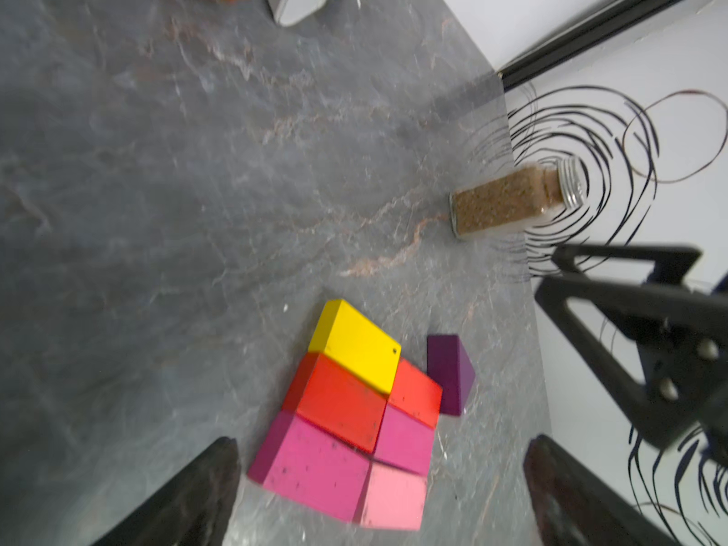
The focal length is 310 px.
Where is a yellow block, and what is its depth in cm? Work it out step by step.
Pixel: (348, 338)
Edges: (346, 368), (372, 322)
Span in pixels = √((372 − 346)² + (368 − 322)²) = 53 px
True span ≈ 3.1 cm
Distance = focal length × true span / span in pixels = 310 × 3.1 / 53 = 18.1 cm
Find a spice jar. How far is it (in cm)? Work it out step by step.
Pixel: (499, 207)
Edges: (509, 174), (528, 227)
Span in pixels = √((528 − 509)² + (227 − 174)²) = 56 px
True span ≈ 4.9 cm
Distance = focal length × true span / span in pixels = 310 × 4.9 / 56 = 27.1 cm
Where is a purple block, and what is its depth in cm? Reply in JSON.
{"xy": [451, 370], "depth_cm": 23.9}
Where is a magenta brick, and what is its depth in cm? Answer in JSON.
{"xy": [305, 467], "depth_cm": 14.2}
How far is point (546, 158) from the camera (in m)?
0.564
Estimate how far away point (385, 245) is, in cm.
23.3
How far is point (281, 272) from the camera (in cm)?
16.2
